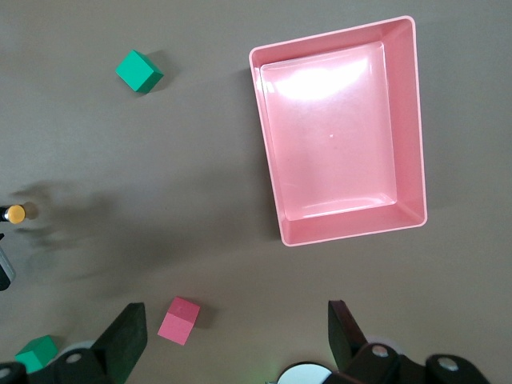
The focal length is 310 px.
Which side border of the image, left or right, has more space between it and the pink bin @ <338, 92>?
left
Measuring x from the photo's centre, increasing to the left, is the green cube @ <136, 70>'s horizontal error negative or positive?
positive
Should the operator aim the camera further right or left to frame the pink bin @ <338, 92> in the middle?
right
